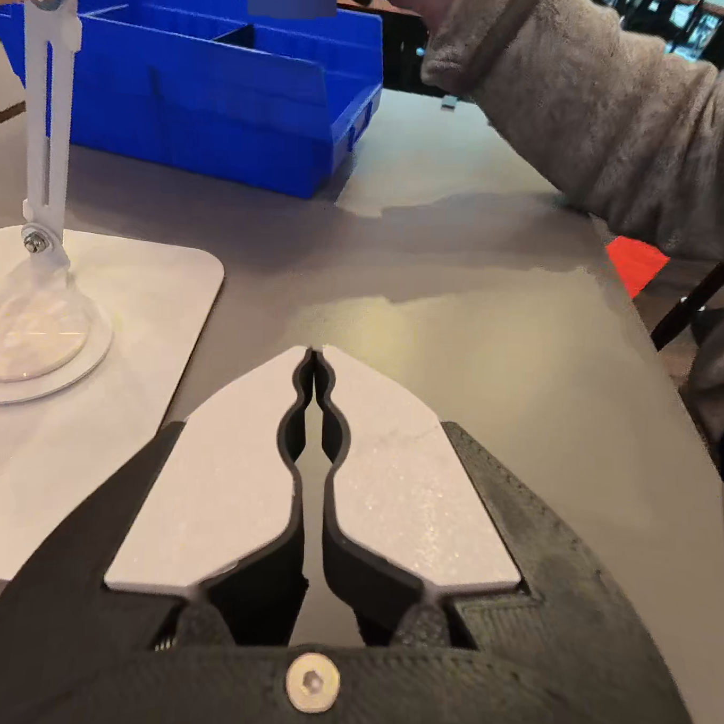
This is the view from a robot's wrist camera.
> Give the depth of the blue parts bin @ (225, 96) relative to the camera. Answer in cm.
32.9 cm
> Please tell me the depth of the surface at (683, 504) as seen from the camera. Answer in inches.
8.9 in
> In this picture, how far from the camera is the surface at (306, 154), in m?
0.351 m
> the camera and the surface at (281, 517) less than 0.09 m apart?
Yes
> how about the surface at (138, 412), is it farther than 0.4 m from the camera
No
